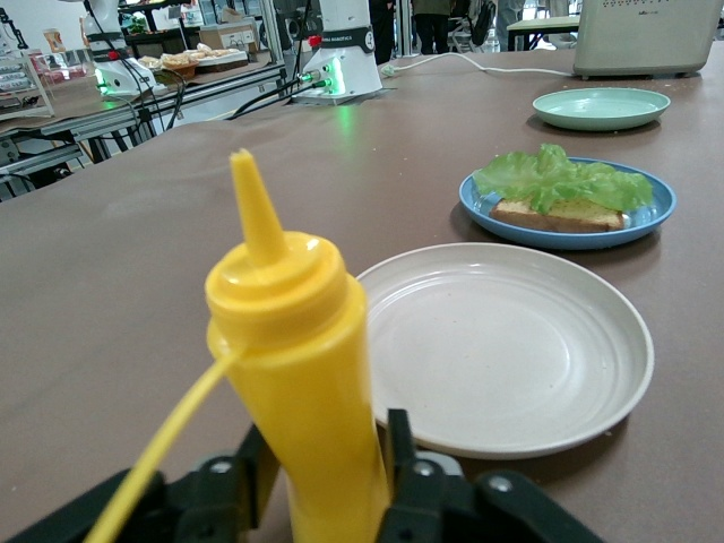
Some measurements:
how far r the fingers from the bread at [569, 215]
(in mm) 328 millimeters
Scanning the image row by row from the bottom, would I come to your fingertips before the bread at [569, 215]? yes
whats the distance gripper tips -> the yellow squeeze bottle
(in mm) 87 millimeters
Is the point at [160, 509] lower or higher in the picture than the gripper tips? lower
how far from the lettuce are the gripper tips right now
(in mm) 369 millimeters
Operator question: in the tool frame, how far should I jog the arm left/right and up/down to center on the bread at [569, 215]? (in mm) right by 201 millimeters, up by 85 millimeters
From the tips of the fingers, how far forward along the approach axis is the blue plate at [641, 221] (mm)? 226 millimeters
